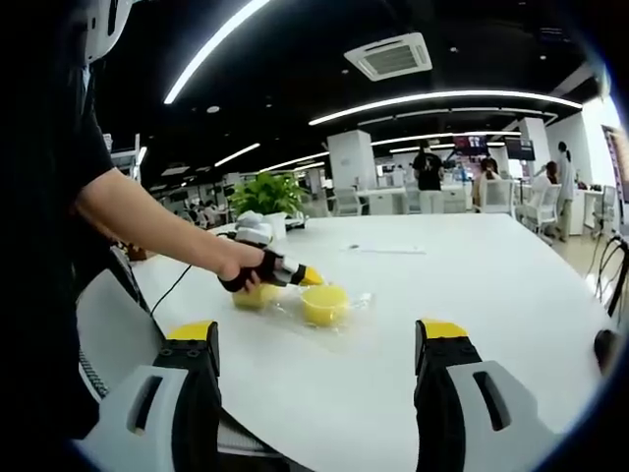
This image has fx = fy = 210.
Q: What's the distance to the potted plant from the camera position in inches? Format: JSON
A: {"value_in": 35.7}
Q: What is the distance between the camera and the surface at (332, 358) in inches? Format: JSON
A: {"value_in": 9.5}
